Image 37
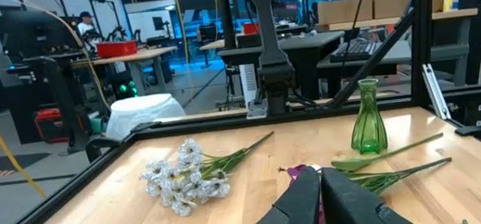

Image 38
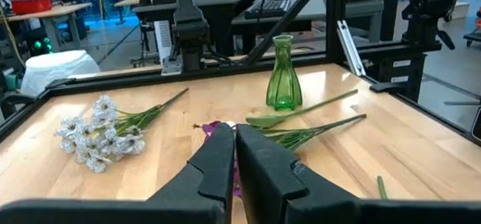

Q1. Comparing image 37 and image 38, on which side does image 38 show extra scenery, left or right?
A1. right

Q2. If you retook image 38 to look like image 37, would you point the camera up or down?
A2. up

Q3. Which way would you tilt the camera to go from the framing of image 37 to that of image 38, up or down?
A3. down

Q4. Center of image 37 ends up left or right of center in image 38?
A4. left

